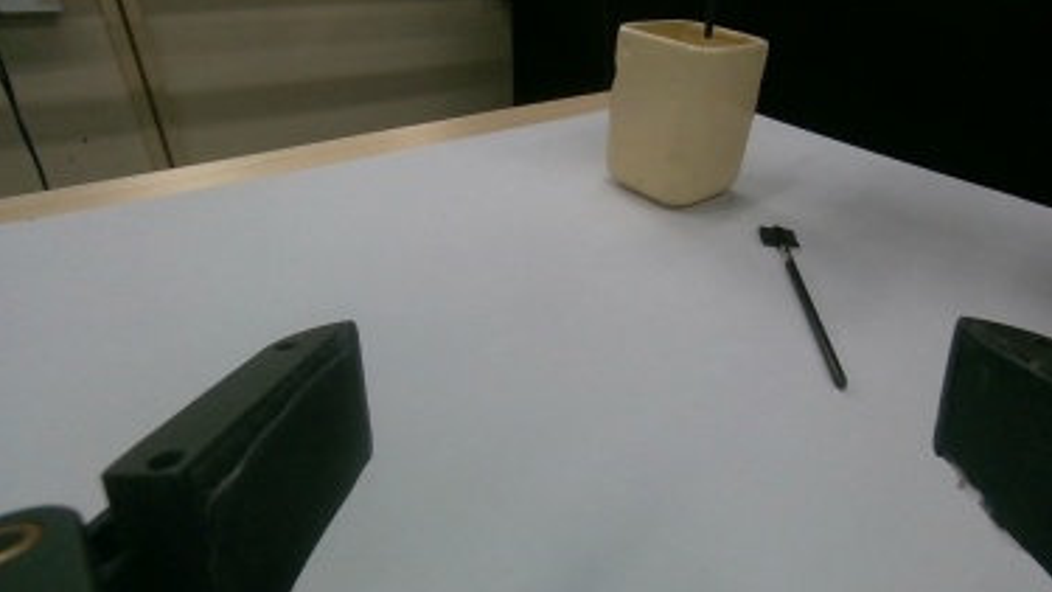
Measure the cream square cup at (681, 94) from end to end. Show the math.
True size ~ 13.7 cm
Endpoints: (659, 201), (697, 22)
Size in the image = sqrt((697 - 659)**2 + (201 - 22)**2) = 183 px
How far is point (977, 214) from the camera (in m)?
0.479
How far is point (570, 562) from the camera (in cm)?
19.8
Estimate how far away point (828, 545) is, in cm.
21.2
